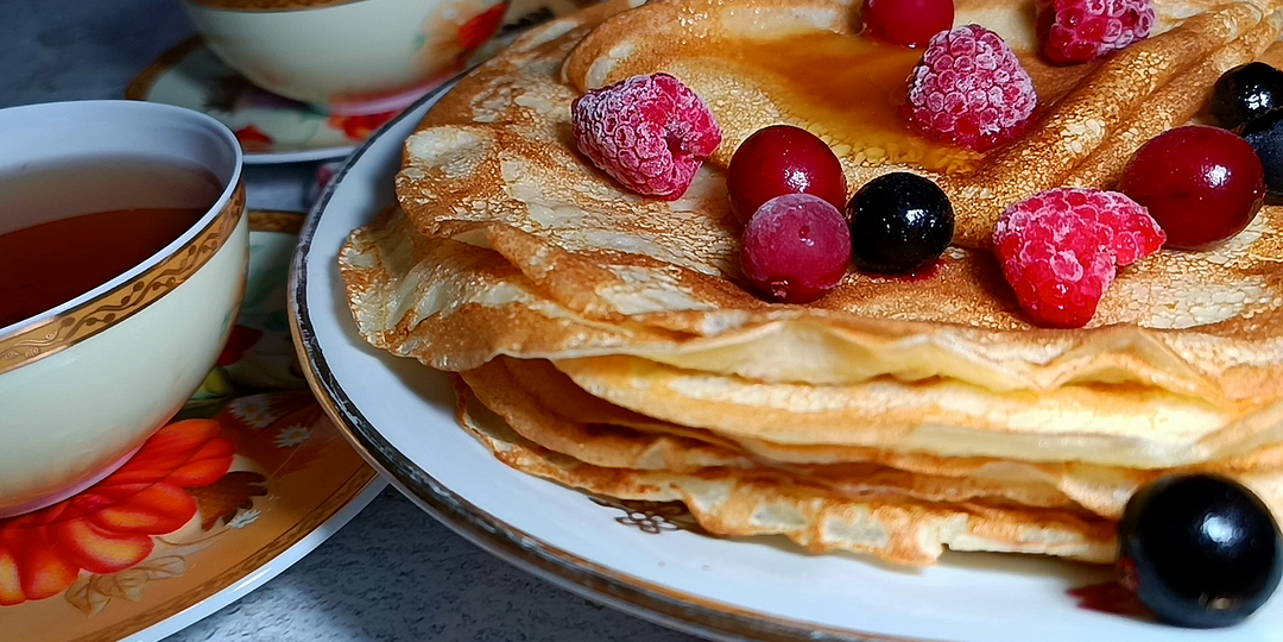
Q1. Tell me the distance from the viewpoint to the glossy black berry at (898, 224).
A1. 7.2 in

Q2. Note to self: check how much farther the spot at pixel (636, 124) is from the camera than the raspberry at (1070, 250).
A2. 1.1 in

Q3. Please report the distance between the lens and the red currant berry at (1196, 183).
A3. 7.2 in

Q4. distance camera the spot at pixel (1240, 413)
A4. 6.4 in

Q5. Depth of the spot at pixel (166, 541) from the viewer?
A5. 7.7 in

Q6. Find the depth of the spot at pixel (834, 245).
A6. 7.1 in

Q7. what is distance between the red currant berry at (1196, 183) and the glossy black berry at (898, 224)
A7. 1.4 in

